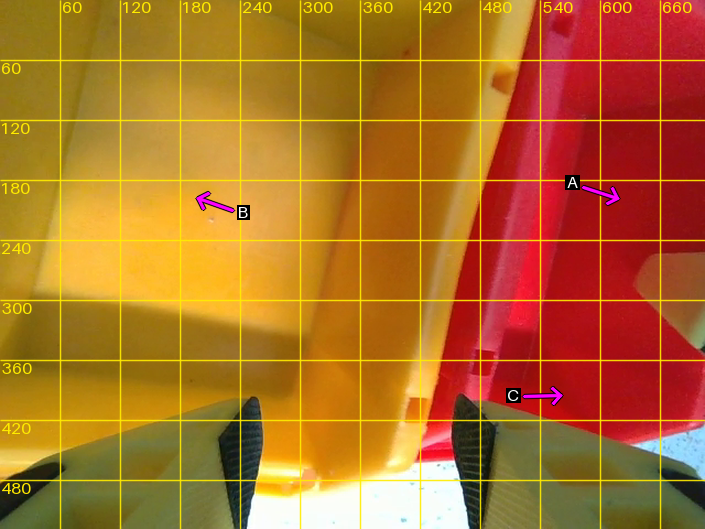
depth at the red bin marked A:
7.5 inches.
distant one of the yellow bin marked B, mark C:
Mark C.
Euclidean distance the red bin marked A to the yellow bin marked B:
7.0 inches.
